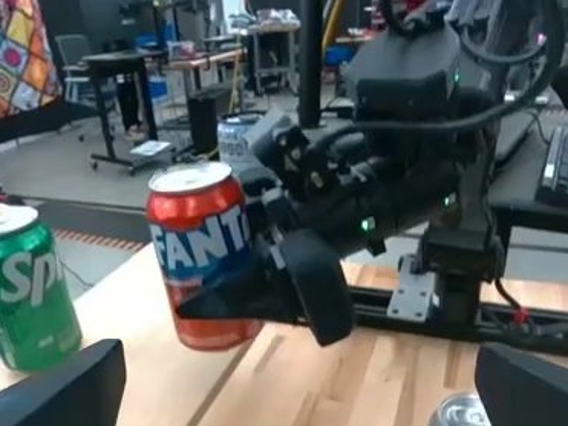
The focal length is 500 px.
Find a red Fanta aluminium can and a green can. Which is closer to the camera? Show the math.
Red Fanta aluminium can: pixel (196, 204), depth ≈ 30.6 cm
Green can: pixel (9, 245), depth ≈ 34.8 cm
Compare the depths: 30.6 < 34.8
Closer: red Fanta aluminium can
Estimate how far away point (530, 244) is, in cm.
265.3
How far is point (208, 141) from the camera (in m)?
4.503
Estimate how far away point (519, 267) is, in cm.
245.6
